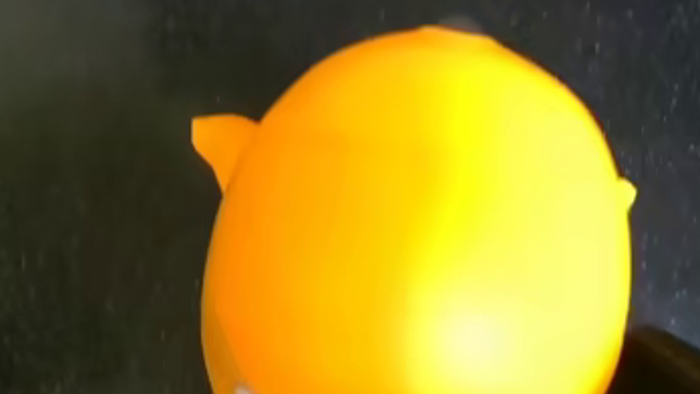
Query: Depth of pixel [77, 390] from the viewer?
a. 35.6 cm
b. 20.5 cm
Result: b
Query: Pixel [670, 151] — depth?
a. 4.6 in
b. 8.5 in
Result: b
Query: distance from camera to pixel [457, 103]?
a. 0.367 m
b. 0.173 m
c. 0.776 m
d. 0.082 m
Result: d
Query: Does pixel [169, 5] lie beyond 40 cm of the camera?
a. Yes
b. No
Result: b
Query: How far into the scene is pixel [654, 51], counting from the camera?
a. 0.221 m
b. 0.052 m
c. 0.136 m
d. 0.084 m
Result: a
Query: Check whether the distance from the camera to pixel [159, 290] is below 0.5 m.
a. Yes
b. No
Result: a
